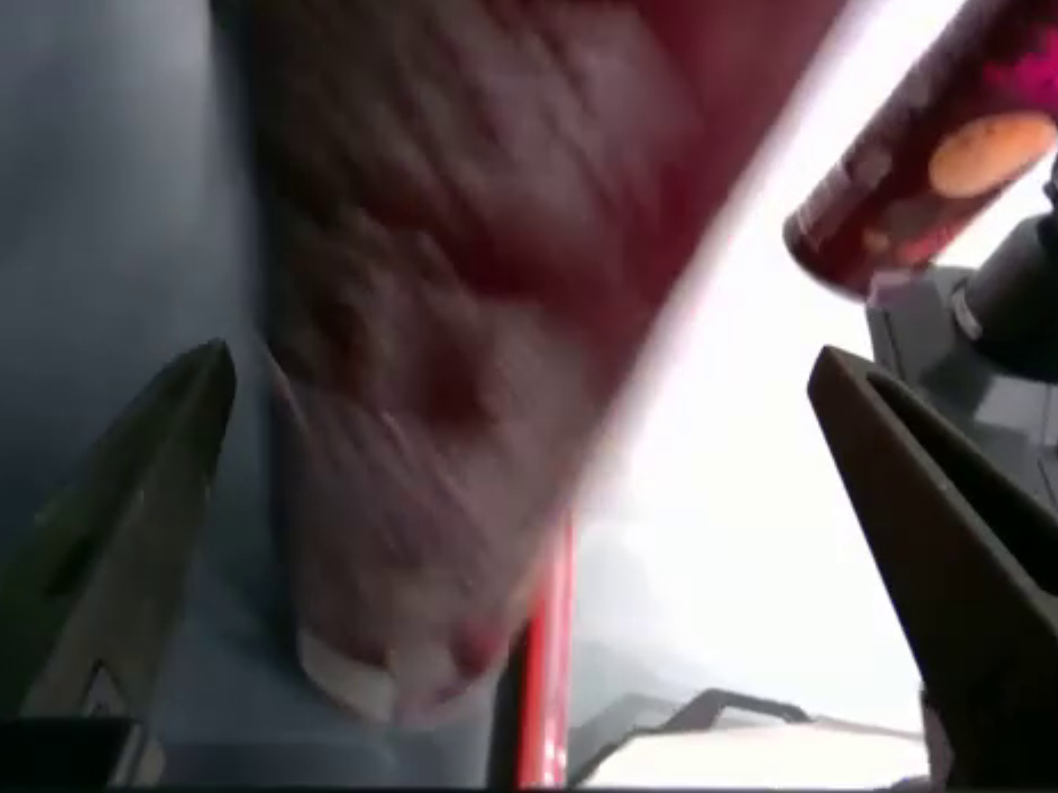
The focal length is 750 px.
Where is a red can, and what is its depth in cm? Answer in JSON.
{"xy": [1043, 39], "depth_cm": 27.5}
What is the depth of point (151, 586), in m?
0.092
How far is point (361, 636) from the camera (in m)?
0.154
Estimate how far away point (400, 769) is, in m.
0.194
